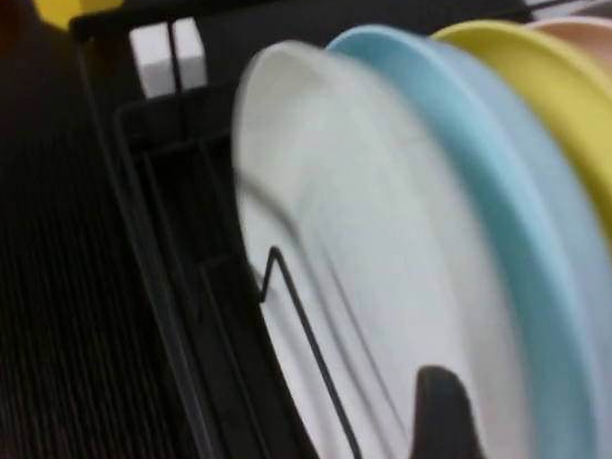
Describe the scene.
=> A close, slightly blurry view shows several plates or shallow dishes standing on edge in a black wire rack. They are white, light blue, yellow and pinkish, lined up toward the right. A dark, blurry shape pokes in at the bottom, and a small white object and a bit of something yellow are at the top left.
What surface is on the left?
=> It is a dark surface with a fine ribbed texture.
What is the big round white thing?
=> It looks like a white plate or shallow dish standing on its edge.
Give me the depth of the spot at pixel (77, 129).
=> around 38.0cm
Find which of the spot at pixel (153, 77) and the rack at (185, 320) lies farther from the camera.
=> the spot at pixel (153, 77)
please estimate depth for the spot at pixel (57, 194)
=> around 36.4cm
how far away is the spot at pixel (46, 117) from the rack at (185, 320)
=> around 14.5cm
